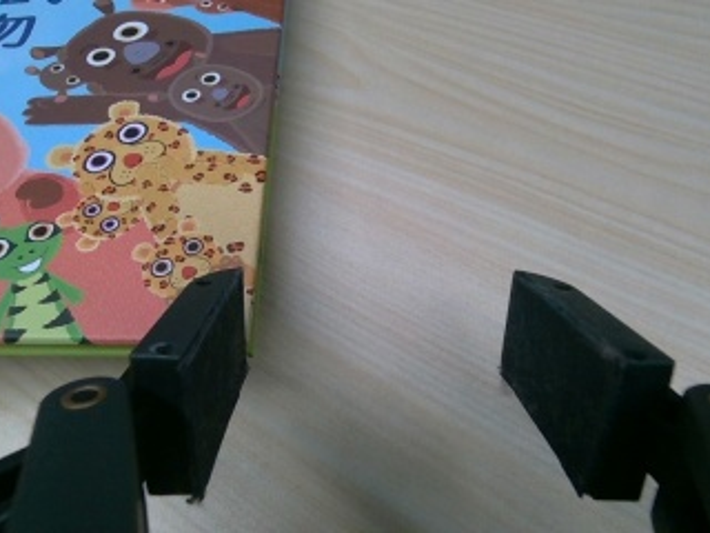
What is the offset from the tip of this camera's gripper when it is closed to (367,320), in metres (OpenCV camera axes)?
(0.001, 0.009, 0.030)

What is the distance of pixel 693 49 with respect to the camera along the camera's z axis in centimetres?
21.4

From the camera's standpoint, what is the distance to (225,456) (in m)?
0.122

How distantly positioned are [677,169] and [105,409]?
194mm

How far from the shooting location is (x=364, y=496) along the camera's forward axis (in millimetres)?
118

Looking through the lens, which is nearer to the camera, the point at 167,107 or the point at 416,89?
the point at 167,107

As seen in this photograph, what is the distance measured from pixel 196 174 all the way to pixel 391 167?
0.241 feet

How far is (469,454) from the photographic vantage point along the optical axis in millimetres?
124

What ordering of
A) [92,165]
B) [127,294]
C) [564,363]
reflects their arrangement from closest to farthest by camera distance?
[564,363] → [127,294] → [92,165]

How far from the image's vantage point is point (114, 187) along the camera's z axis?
0.411 feet

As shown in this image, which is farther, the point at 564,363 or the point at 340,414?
the point at 340,414

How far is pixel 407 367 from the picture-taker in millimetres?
135

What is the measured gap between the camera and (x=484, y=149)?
0.180m

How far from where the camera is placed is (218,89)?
0.148 m

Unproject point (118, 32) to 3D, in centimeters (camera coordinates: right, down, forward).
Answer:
(-8.2, -8.2, 16.3)

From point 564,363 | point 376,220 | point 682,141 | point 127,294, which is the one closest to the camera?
point 564,363

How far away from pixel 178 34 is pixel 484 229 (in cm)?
12.4

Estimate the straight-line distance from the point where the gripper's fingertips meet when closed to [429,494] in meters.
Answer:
0.052

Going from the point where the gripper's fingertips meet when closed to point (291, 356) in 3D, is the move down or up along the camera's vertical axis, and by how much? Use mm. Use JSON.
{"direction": "down", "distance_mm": 19}

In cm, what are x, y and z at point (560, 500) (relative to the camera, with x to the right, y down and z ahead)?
(4.9, 5.6, 11.8)

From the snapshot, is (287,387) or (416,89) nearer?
(287,387)

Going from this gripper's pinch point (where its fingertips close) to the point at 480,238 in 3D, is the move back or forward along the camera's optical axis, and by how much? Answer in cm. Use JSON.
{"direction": "forward", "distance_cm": 4.6}

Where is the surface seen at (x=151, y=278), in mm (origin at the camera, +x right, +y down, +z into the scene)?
(-48, 3, 111)

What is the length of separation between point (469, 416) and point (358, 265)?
55mm

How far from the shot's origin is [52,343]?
102mm

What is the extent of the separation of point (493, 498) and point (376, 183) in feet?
0.341
